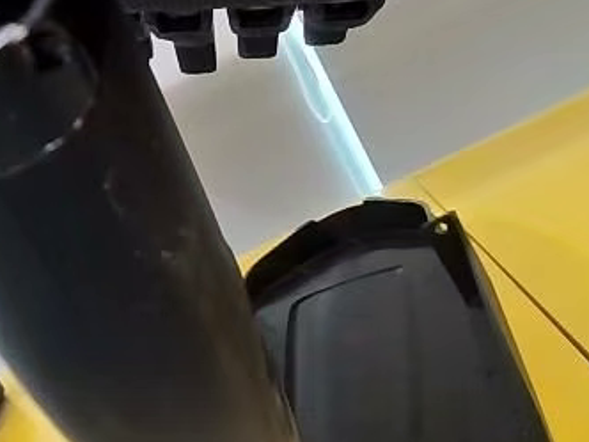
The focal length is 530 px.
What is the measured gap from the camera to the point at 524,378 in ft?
0.568

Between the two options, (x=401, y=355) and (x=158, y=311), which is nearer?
(x=158, y=311)

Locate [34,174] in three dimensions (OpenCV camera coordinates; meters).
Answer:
(-0.027, -0.005, 0.052)

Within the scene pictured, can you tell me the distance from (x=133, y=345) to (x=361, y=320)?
0.229 metres

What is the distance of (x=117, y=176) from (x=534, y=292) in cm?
24.9

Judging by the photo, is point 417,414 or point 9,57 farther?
point 417,414

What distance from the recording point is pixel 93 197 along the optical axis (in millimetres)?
56

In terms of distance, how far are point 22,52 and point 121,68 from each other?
0.038ft

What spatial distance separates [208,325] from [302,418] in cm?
18.3

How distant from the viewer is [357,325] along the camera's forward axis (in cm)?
28.3

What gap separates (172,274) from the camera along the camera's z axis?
0.212 feet

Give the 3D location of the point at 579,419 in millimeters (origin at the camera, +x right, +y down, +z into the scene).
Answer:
(91, 64, 197)

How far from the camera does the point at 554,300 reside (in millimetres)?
257

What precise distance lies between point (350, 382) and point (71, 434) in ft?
0.613

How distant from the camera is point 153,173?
0.199ft

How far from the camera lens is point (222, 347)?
0.242 feet

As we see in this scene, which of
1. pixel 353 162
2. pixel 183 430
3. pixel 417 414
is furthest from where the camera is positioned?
pixel 353 162

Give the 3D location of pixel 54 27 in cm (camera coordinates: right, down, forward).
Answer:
(-2.4, -1.9, 4.9)

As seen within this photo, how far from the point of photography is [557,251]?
28.9 centimetres

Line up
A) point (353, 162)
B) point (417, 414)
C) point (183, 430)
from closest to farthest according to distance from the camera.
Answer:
1. point (183, 430)
2. point (417, 414)
3. point (353, 162)

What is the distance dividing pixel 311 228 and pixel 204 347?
0.330 metres

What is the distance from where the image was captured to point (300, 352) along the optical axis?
0.286 m

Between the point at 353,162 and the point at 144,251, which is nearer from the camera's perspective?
the point at 144,251
